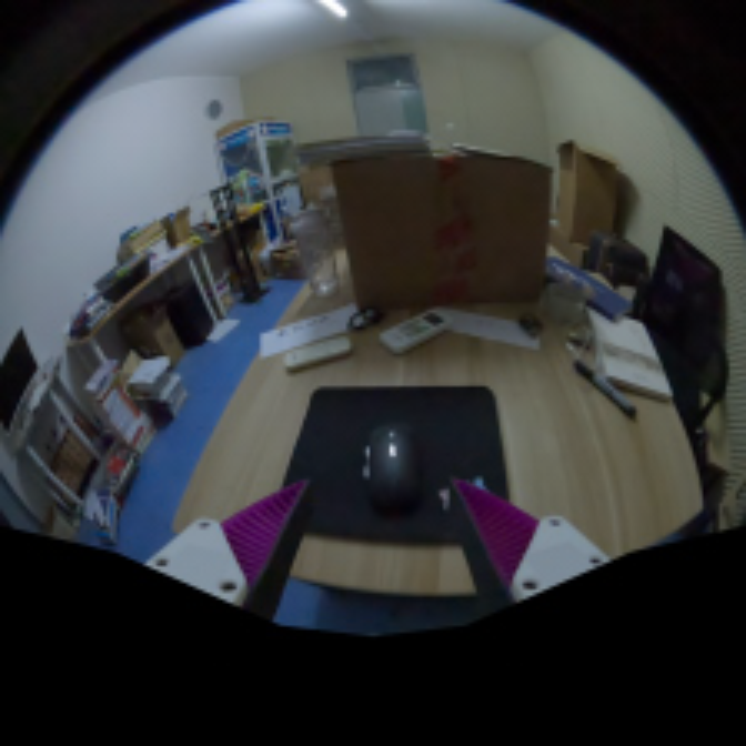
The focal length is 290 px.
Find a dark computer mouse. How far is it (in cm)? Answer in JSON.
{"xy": [394, 487], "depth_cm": 26.9}
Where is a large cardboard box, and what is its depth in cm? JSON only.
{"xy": [424, 231], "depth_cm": 47.0}
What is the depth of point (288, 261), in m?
2.622
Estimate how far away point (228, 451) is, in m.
0.370
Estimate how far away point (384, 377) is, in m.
0.444
